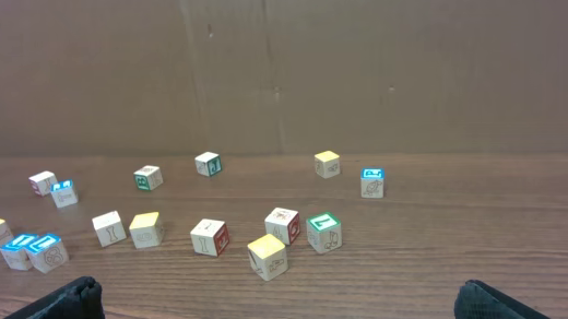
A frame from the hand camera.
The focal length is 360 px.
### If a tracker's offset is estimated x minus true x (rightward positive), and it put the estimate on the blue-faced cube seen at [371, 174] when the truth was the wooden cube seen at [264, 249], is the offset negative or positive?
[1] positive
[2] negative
1

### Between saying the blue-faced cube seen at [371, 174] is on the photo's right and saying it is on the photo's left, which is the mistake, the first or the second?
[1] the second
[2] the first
1

